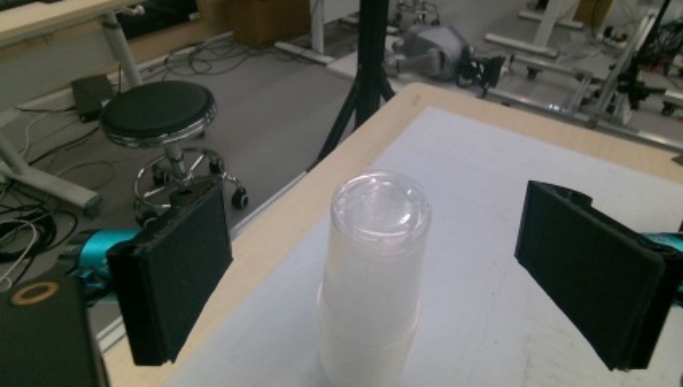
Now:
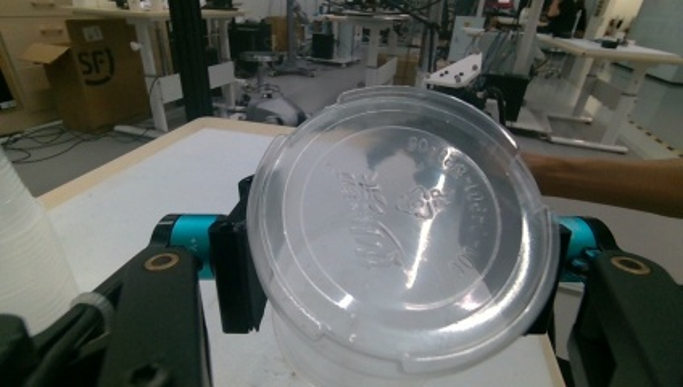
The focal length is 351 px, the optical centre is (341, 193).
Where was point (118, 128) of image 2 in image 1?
[278, 45]
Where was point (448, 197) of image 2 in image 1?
out of view
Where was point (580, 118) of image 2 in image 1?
out of view
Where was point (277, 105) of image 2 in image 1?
[442, 36]
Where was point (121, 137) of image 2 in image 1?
[281, 55]
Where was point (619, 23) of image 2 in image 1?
out of view
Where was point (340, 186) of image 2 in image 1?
out of view
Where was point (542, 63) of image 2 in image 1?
out of view
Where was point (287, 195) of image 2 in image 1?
out of view
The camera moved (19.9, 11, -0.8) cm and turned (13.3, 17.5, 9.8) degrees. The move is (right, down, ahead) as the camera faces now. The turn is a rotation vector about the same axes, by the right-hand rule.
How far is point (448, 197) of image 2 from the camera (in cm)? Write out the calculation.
Match in image 1: out of view, so can't triangulate
Depth ≈ 8.5 cm
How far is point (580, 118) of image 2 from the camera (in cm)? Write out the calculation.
Match in image 1: out of view, so can't triangulate
Depth ≈ 331.6 cm
